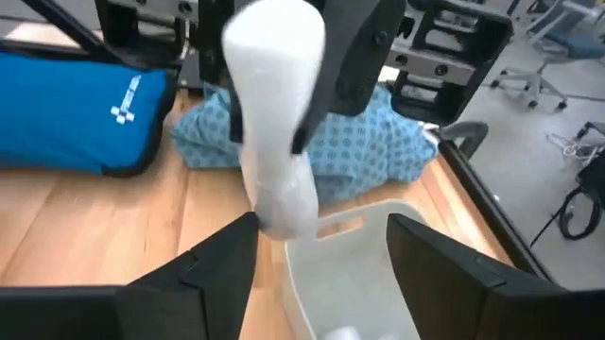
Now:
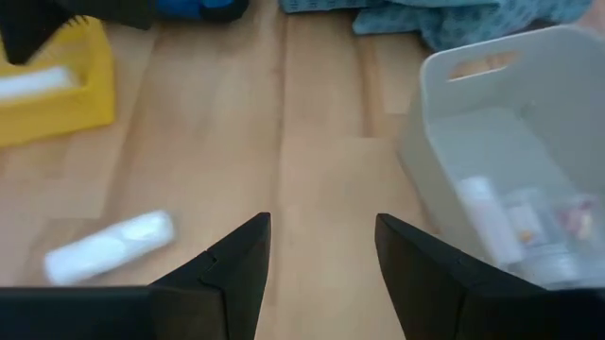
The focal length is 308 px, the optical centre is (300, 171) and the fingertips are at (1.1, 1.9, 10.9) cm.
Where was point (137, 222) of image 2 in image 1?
out of view
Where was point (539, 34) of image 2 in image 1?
[377, 204]
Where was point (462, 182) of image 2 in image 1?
[332, 333]
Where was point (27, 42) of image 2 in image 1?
out of view
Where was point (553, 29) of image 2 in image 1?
[388, 202]
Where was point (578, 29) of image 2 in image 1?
[406, 203]
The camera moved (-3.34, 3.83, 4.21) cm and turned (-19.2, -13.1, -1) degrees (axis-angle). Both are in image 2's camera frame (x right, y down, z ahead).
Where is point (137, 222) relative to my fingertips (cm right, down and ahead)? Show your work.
Match in image 1: out of view, so can't triangulate
Estimated depth ~ 21.6 cm
Right of the camera = (x - centre x) * depth / focal length = (137 - 300) * 21.6 / 308 = -11.4 cm
Down from the camera = (y - centre y) * depth / focal length = (222 - 171) * 21.6 / 308 = 3.6 cm
From the fingertips = (right, down, depth) - fingertips = (-11.4, 3.6, 21.6) - (1.1, 1.9, 10.9) = (-12.5, 1.7, 10.7) cm
Between the fingers? no
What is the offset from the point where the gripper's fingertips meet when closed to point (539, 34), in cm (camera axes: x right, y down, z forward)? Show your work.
Match in image 1: (377, 204)
Lens distortion: small
Without the rotation = (377, 204) rotated by (19.2, 13.1, 1) degrees = (461, 99)
Disparity in x = 461 - 539 = -78 px
Pixels from centre = 461 - 300 = 161 px
Depth = (focal length * move right - pixels from centre * move ahead) / disparity = (308 * (-3.34) - 161 * 4.21) / (-78) = (-1028.72 - 677.81) / (-78) = -1706.53 / (-78) = 21.9 cm
Right of the camera ~ 17.3 cm
Down from the camera ~ -9.9 cm
From the fingertips = (right, down, depth) - fingertips = (17.3, -9.9, 21.9) - (1.1, 1.9, 10.9) = (16.2, -11.8, 11.0) cm
Between the fingers? no
